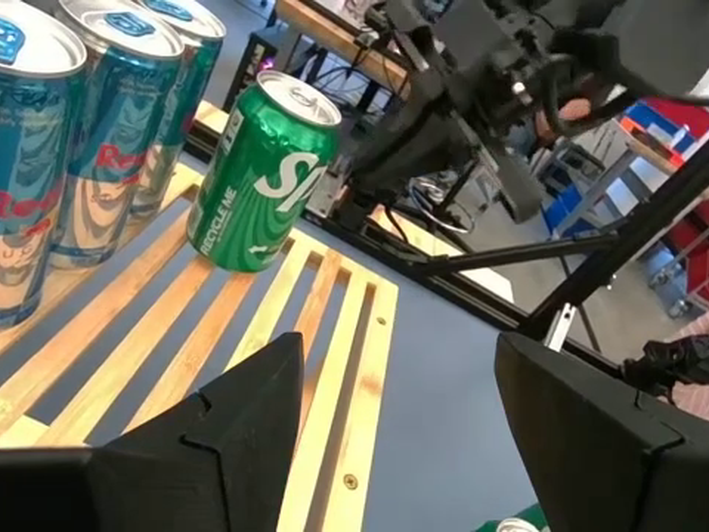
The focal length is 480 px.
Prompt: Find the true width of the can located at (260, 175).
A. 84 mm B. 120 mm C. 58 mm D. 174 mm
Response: C. 58 mm

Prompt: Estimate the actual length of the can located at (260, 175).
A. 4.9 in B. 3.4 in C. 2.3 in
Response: A. 4.9 in

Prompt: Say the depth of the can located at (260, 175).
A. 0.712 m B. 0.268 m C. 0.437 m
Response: B. 0.268 m

